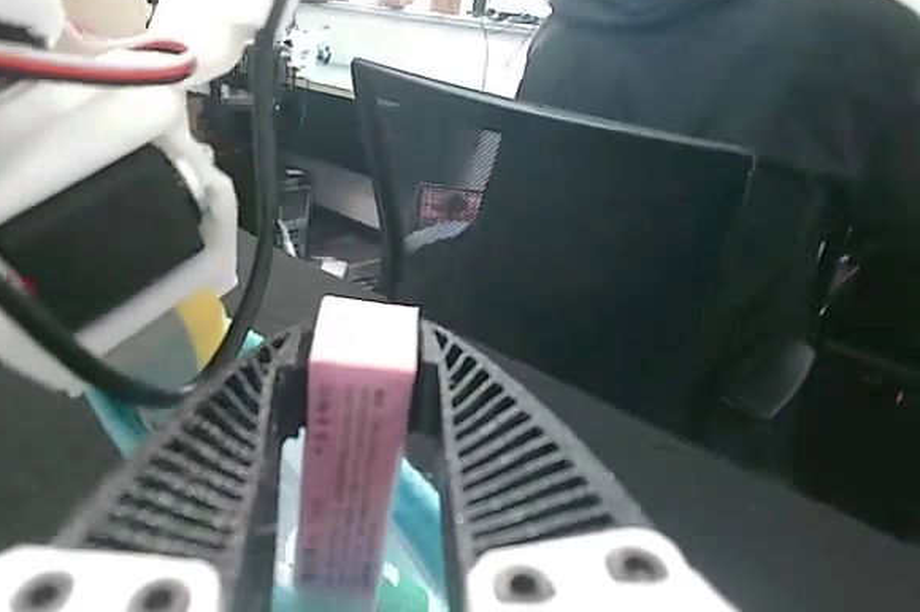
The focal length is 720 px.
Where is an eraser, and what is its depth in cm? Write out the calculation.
Pixel: (357, 443)
Endpoints: (303, 444), (401, 458)
Span in the image = sqrt((401 - 303)^2 + (458 - 444)^2) = 99 px
Real span: about 1.8 cm
Distance from the camera = focal length * real span / span in the image = 720 * 1.8 / 99 = 13.1 cm
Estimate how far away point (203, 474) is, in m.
0.090
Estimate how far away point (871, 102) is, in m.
0.665
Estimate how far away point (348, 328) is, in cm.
12.6
